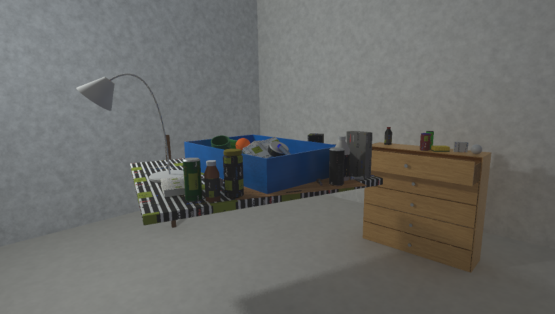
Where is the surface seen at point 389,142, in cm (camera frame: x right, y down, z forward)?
(89.9, -11.9, 262.1)

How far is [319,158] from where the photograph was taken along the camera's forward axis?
123.4cm

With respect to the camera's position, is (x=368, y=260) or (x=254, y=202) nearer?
(x=254, y=202)

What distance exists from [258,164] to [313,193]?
222 mm

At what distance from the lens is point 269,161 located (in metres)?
1.07

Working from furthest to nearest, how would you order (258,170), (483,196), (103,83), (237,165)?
(483,196), (103,83), (258,170), (237,165)

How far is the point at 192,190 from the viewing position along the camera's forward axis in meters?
1.00

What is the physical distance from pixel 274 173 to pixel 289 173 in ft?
0.23

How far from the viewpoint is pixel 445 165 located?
2.07 meters

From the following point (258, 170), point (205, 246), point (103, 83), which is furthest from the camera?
point (205, 246)

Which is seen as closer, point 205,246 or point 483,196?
point 483,196

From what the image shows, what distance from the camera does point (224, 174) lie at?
3.387 feet

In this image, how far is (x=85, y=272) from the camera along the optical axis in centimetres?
228.3

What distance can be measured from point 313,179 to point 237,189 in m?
0.33

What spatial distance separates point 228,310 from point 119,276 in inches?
34.82

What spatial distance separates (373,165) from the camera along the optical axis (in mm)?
2424

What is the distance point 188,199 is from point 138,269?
1.63 metres

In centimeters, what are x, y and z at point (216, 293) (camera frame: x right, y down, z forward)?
(-37.5, 84.6, 201.6)

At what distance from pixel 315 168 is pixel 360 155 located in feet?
0.63

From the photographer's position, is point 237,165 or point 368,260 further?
point 368,260

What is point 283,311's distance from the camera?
184.1cm

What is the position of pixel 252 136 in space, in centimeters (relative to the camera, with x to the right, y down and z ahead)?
(-13.3, -11.2, 175.9)

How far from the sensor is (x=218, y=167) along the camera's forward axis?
1.30 m
